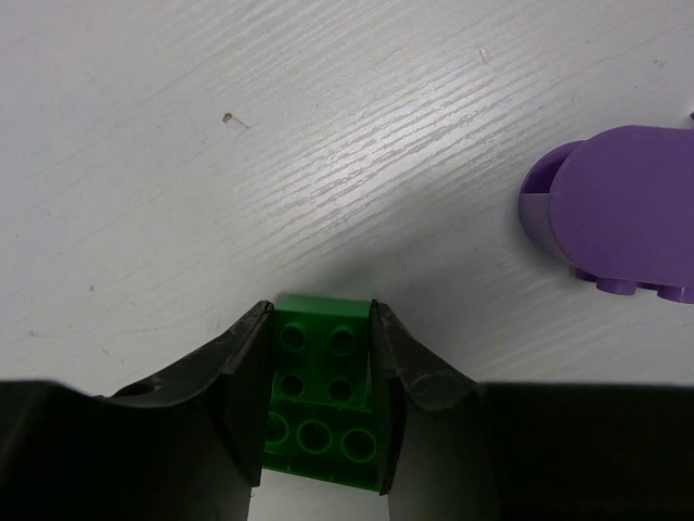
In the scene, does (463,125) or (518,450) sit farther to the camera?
(463,125)

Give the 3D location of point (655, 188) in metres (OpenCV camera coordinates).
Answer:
(0.078, -0.019, 0.103)

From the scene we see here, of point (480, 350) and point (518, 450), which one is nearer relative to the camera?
point (518, 450)

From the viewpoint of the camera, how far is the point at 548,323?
0.143 m

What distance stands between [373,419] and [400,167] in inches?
3.33

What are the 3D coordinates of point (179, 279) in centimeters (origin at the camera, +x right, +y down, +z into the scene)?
(-6.1, 0.6, 16.4)

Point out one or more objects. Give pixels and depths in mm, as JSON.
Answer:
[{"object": "green studded plastic brick", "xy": [321, 375], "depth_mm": 140}, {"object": "purple rounded plastic brick", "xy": [624, 213], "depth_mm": 106}]

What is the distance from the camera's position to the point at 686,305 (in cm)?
13.5

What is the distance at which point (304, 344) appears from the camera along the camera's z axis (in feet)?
0.454

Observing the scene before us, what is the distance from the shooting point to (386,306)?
141mm

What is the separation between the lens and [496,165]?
0.138m

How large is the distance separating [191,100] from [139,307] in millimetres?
82

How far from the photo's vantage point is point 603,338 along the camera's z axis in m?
0.141

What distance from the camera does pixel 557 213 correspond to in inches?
4.28

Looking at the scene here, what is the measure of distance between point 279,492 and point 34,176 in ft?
0.525

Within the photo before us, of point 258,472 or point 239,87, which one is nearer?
point 258,472

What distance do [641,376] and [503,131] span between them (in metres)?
0.094

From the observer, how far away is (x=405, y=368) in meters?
0.087
